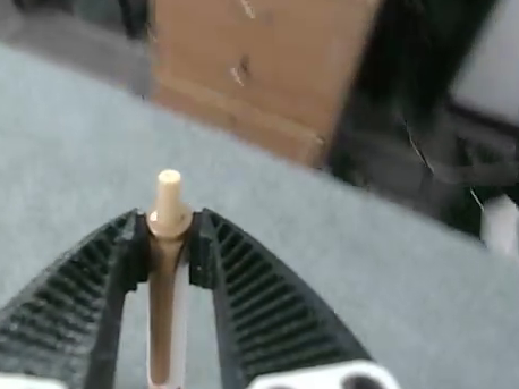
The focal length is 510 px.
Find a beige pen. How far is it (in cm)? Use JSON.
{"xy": [168, 206], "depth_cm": 12.9}
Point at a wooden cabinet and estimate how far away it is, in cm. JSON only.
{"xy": [275, 14], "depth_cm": 121.4}
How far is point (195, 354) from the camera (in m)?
0.393
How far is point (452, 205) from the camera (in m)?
1.532
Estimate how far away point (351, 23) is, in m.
1.146
